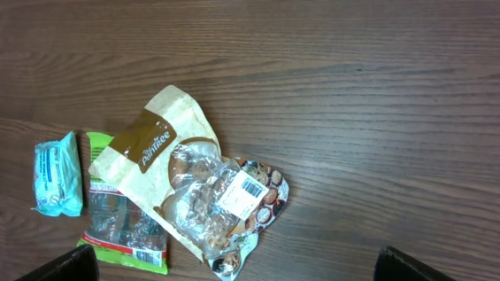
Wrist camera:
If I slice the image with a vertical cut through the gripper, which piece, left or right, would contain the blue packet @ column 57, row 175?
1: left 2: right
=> 1: left
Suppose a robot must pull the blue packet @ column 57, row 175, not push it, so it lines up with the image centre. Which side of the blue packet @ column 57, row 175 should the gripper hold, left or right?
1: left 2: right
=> 2: right
